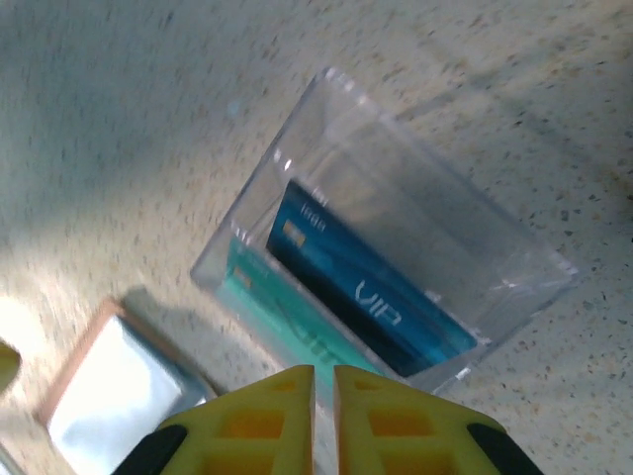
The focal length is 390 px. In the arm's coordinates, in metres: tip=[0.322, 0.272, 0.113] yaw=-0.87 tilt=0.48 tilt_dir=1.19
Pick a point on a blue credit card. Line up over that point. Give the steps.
Blue credit card: at (399, 322)
Going straight down, the gripper lands at: (360, 323)
Offset right in the picture ≈ 0.015 m
Offset up in the picture ≈ 0.003 m
Picture right, in the arm's axes = (cos(yaw), sin(yaw)) = (cos(-0.87), sin(-0.87)) = (0.645, -0.764)
Picture up, in the arm's axes = (-sin(yaw), cos(yaw)) = (0.764, 0.645)
Move = offset right × picture right + offset up × picture up = 0.015 × (0.645, -0.764) + 0.003 × (0.764, 0.645) = (0.012, -0.010) m
New position = tip + move = (0.322, 0.272) + (0.012, -0.010) = (0.334, 0.262) m
Distance to move = √(0.012² + (-0.010)²) = 0.016 m
Lined up to begin with (within 0.02 m)? 0.016 < 0.02, so yes
